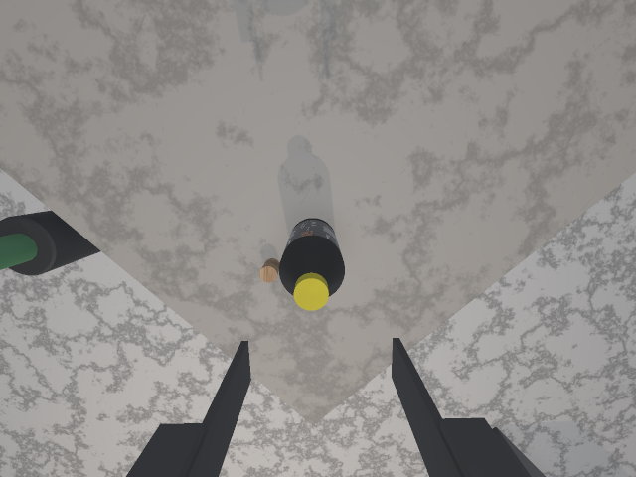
Q1. Which of the surface at (399, 203) and the bottle located at (312, 263) is at the front, depth-wise?
A1. bottle located at (312, 263)

Q2. Distance of the surface at (420, 337) relative to the bottle located at (312, 263) in cm?
A2. 30.3

Q3. the depth at the surface at (289, 284) in cm?
A3. 27.1

Q4. What's the front-to-back distance from the surface at (27, 287) to the surface at (56, 466), relative to the camera in cm?
A4. 24.1

Q5. Could you check which is nearer to the camera, the surface at (317, 86) or the surface at (532, 366)?
A5. surface at (317, 86)

Q6. Does the cylinder located at (269, 270) fall at a range of less than 30 centimeters from the camera?
A6. no

Q7. What's the distance to the surface at (420, 337) from the camera position in cm?
A7. 45.8

Q8. Kindly provide the distance between the surface at (56, 466) and the cylinder located at (269, 270). Measure in cm.
A8. 200.3

